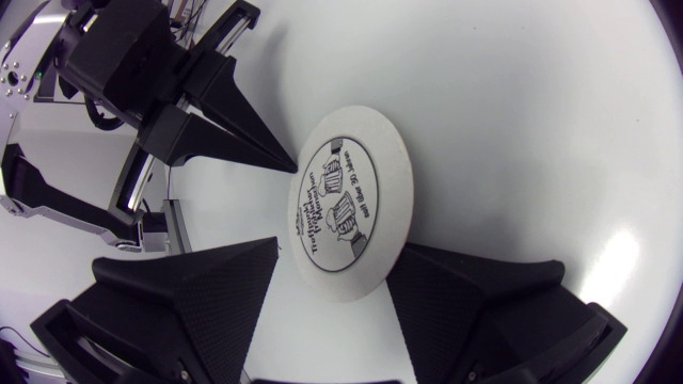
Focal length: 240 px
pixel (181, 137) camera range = 11.0 cm
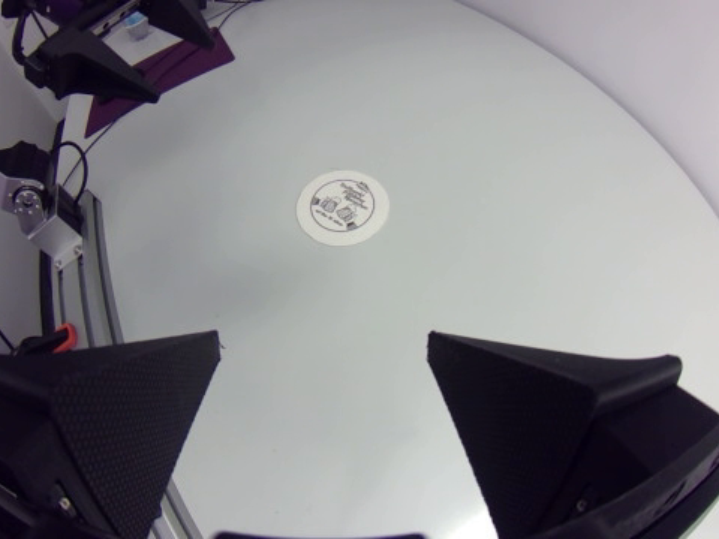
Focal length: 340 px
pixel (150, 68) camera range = 57.8 cm
